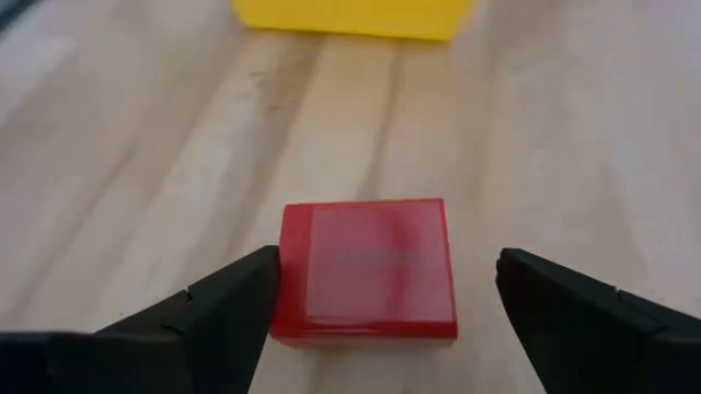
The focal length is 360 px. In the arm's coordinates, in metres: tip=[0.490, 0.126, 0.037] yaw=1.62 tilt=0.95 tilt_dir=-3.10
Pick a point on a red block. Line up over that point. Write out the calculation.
Red block: at (367, 268)
Going straight down, the gripper lands at: (386, 259)
Offset right in the image ≈ -0.006 m
Offset up in the image ≈ -0.005 m
Image right, in the arm's axes = (cos(yaw), sin(yaw)) = (cos(1.62), sin(1.62)) = (-0.049, 0.999)
Image up, in the arm's axes = (-sin(yaw), cos(yaw)) = (-0.999, -0.049)
Move = offset right × image right + offset up × image up = -0.006 × (-0.049, 0.999) + (-0.005) × (-0.999, -0.049) = (0.005, -0.006) m
Goal = tip + move = (0.490, 0.126) + (0.005, -0.006) = (0.495, 0.120) m
Length of the move = √(0.005² + (-0.006)²) = 0.008 m
Lined up before moving (within 0.02 m)? 0.008 < 0.02, so yes
